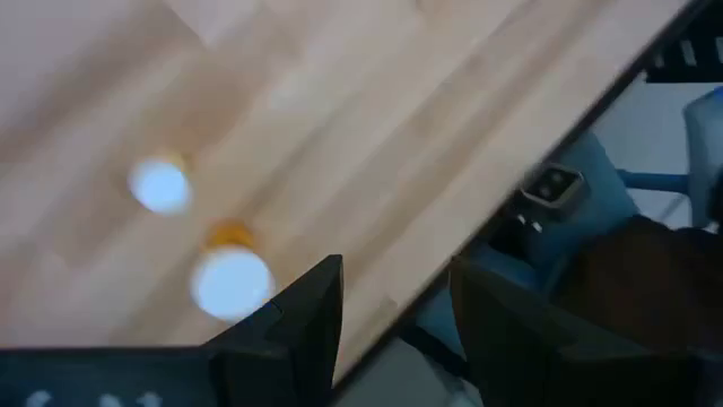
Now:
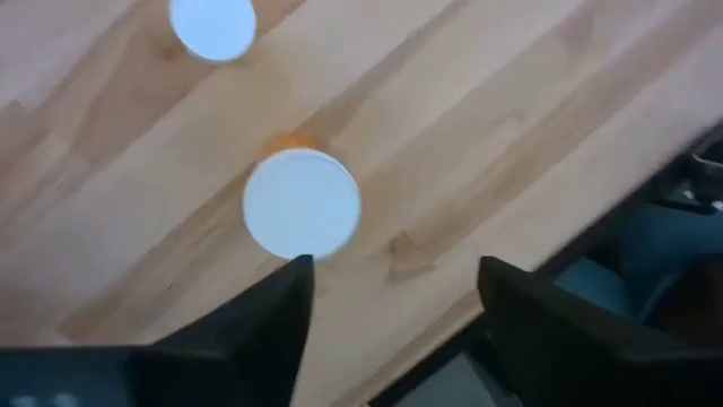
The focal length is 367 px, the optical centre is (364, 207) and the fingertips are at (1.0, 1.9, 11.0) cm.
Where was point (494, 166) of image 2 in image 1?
[377, 223]
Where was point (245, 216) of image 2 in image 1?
[195, 292]
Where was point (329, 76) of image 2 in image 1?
[246, 179]
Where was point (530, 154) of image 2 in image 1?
[404, 208]
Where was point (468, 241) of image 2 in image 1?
[371, 272]
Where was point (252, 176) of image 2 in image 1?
[197, 261]
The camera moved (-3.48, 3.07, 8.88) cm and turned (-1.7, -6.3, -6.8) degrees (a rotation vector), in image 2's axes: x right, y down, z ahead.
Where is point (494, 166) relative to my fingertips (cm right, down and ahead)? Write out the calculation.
Match in image 1: (377, 223)
Lens distortion: small
Without the rotation = (377, 223) rotated by (1.7, 6.3, 6.8) degrees = (416, 216)
Disparity in x = 416 − 494 = -78 px
Pixels from centre = 416 − 364 = 52 px
Depth = (focal length × move right − pixels from centre × move ahead) ÷ disparity = (367 × (-3.48) − 52 × 8.88) ÷ (-78) = (-1277.16 − 461.76) ÷ (-78) = -1738.92 ÷ (-78) = 22.3 cm
Right of the camera = (x − centre x) × depth ÷ focal length = (494 − 364) × 22.3 ÷ 367 = 7.9 cm
Down from the camera = (y − centre y) × depth ÷ focal length = (166 − 207) × 22.3 ÷ 367 = -2.5 cm
From the fingertips = (right, down, depth) − fingertips = (7.9, -2.5, 22.3) − (1.0, 1.9, 11.0) = (6.9, -4.4, 11.3) cm
Is that point where the fingertips would close? no
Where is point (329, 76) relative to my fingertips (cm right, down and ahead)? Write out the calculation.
Match in image 1: (246, 179)
Lens distortion: small
Without the rotation = (246, 179) rotated by (1.7, 6.3, 6.8) degrees = (293, 158)
Disparity in y = 158 − 76 = 82 px
Pixels from centre = 158 − 207 = -49 px
Depth = (focal length × move down − pixels from centre × move ahead) ÷ disparity = (367 × 3.07 − (-49) × 8.88) ÷ 82 = (1126.69 − (-435.12)) ÷ 82 = 1561.81 ÷ 82 = 19.0 cm
Right of the camera = (x − centre x) × depth ÷ focal length = (329 − 364) × 19.0 ÷ 367 = -1.8 cm
Down from the camera = (y − centre y) × depth ÷ focal length = (76 − 207) × 19.0 ÷ 367 = -6.8 cm
From the fingertips = (right, down, depth) − fingertips = (-1.8, -6.8, 19.0) − (1.0, 1.9, 11.0) = (-2.8, -8.7, 8.0) cm
Is that point where the fingertips would close? no
